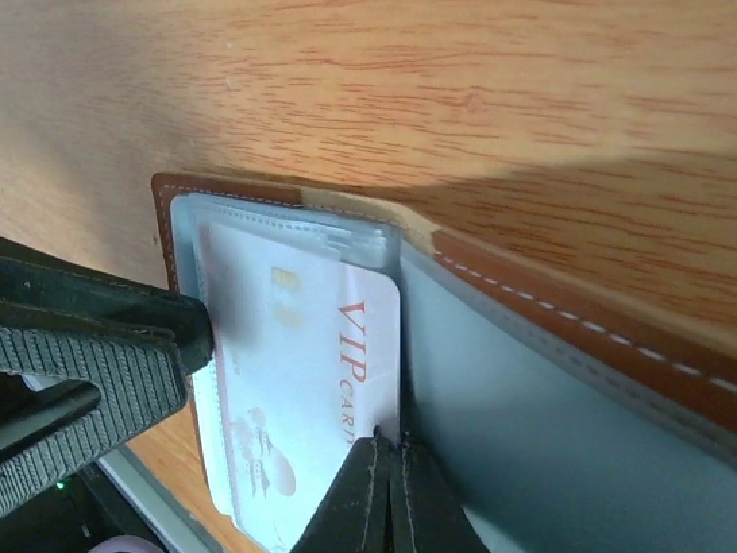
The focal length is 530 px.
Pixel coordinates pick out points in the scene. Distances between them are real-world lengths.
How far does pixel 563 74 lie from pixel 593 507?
0.059m

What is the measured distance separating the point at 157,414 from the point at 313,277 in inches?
1.72

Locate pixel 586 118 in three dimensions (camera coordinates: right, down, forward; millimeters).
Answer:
(27, -19, 64)

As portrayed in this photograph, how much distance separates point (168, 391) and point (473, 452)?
61 mm

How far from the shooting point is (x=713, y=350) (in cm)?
6.1

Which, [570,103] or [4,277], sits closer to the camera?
[570,103]

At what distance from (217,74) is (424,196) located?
59mm

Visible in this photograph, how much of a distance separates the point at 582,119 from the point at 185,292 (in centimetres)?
10.6

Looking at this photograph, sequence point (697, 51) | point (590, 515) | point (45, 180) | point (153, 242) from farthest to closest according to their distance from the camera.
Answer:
point (45, 180) > point (153, 242) > point (590, 515) > point (697, 51)

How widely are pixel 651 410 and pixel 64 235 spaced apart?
0.236 m

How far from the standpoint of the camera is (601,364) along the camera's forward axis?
0.227 feet

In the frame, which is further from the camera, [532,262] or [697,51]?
[532,262]

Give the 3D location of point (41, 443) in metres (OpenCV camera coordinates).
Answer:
(-0.062, 0.032, 0.102)

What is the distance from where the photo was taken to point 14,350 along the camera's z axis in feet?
0.312

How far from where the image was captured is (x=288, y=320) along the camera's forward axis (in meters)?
0.109

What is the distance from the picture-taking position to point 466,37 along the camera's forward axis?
0.235ft

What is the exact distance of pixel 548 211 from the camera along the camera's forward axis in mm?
71

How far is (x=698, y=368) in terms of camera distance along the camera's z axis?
0.204 ft

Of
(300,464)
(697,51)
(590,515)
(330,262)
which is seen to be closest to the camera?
(697,51)

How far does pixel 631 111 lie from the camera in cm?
6.0

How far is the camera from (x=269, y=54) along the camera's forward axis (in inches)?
3.98

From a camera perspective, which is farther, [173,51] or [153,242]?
[153,242]

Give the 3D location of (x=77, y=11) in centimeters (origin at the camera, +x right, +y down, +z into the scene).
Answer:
(-8.4, -7.7, 15.4)
